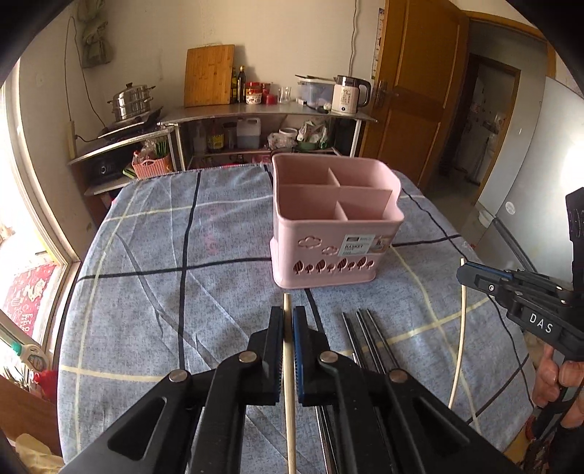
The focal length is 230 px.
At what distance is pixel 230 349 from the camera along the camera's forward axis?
0.23 m

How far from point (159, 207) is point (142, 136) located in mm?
820

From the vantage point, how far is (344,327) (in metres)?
0.26

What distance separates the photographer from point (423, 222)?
41.6cm

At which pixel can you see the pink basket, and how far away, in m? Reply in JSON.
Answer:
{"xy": [338, 222], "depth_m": 0.220}

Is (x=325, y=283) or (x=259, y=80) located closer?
(x=325, y=283)

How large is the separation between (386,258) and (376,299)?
3.35 inches

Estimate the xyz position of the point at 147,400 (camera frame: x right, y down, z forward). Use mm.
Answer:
(-46, 47, 50)

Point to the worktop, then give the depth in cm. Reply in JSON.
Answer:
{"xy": [146, 292], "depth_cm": 26.1}

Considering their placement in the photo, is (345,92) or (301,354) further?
(345,92)

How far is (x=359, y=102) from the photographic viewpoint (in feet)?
3.34

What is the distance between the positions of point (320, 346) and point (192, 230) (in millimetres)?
321

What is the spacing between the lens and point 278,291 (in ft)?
0.94

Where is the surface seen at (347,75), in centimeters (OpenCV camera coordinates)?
(42.1, -131.0, 120.3)

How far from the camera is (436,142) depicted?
1.33 metres

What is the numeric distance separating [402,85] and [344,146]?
24.58 inches

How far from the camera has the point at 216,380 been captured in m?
0.06

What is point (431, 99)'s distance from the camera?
1.06 meters

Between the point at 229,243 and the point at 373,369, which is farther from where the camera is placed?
the point at 229,243
